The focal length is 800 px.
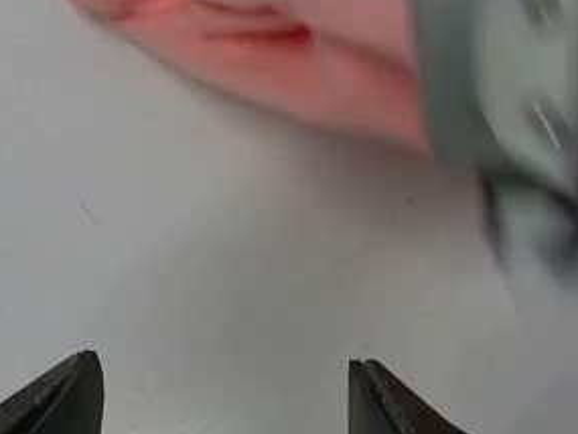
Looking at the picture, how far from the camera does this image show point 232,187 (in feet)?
1.321

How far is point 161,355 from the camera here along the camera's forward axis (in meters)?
0.370

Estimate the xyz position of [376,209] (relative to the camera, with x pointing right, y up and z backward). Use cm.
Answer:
(4.3, 0.3, -39.6)

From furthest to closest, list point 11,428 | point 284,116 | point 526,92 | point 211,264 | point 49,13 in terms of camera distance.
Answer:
point 49,13 > point 284,116 > point 211,264 > point 526,92 > point 11,428

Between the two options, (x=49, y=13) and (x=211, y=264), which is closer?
(x=211, y=264)

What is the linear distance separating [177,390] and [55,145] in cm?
14.7

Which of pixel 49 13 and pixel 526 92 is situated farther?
pixel 49 13

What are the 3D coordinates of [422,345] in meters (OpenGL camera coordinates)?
(0.062, -0.060, -0.369)

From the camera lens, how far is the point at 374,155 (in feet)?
1.338

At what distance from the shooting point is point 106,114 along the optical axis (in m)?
0.421

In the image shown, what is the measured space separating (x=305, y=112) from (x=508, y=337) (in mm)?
147

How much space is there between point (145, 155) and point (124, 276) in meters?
0.066

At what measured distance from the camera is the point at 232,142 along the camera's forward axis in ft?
1.353

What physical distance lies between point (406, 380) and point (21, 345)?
0.603 ft

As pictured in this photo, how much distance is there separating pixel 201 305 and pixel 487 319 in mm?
135

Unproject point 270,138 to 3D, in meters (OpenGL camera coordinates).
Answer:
(-0.010, 0.039, -0.413)

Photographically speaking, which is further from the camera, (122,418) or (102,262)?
(102,262)

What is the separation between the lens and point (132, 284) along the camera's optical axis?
384mm

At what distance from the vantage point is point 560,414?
356 mm

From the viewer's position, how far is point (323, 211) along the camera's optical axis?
0.396 m

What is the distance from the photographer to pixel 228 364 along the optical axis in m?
0.368

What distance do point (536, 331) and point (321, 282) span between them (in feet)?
0.336

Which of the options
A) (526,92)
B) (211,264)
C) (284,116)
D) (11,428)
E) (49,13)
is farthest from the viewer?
(49,13)
